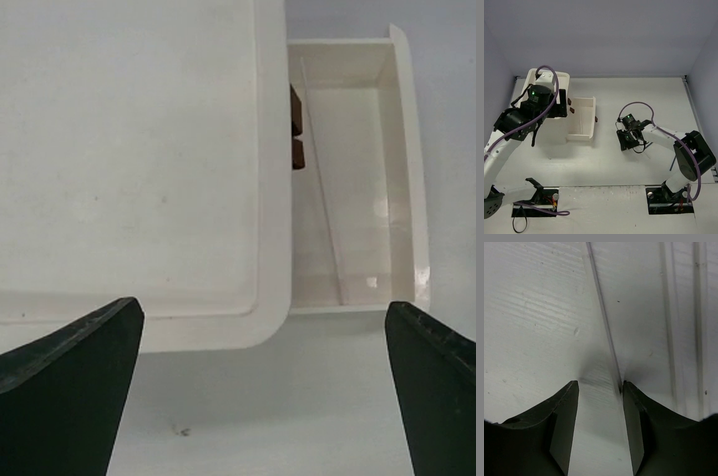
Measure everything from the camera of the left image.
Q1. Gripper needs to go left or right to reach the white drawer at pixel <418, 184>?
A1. Measured against the claw, the white drawer at pixel <418, 184> lies right.

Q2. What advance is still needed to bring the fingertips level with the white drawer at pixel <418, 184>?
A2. In the gripper's forward direction, the gap from the tips to the white drawer at pixel <418, 184> measures 0.237 m.

